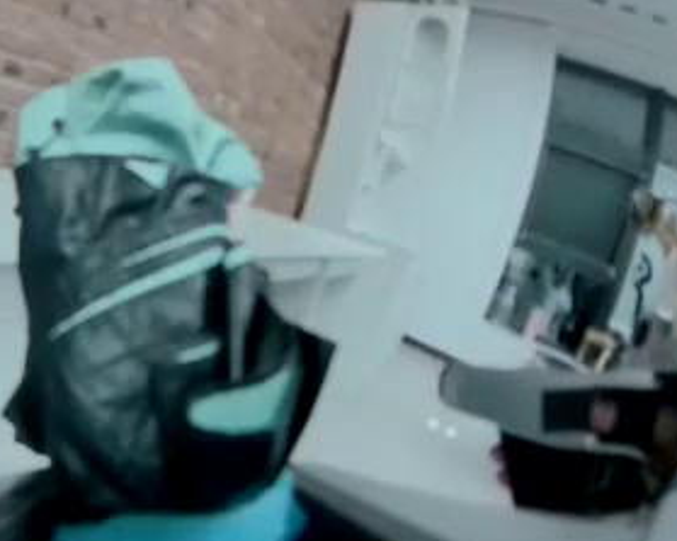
Estimate how far from the lens pixel (302, 132) is. Reply in plain English.
Answer: Pixel (302, 132) sits 1.73 m from the camera.
Need depth of pixel (236, 20) from the camera. Reply in plain English.
Answer: From the viewpoint of this photo, pixel (236, 20) is 1.09 m away.
Judging from the image, how far is pixel (360, 369) from pixel (302, 132)? Reply in plain English.
Answer: Going straight from pixel (360, 369) to pixel (302, 132) covers 1.15 m.
Distance from camera: which is greater, pixel (360, 137) or pixel (61, 18)? Reply in plain English.
Answer: Between pixel (360, 137) and pixel (61, 18), the more distant from the lens is pixel (360, 137).
How far does pixel (418, 433) lie from the point of view of this shot? Reply in plain English.
Answer: The picture puts pixel (418, 433) at a depth of 1.75 m.
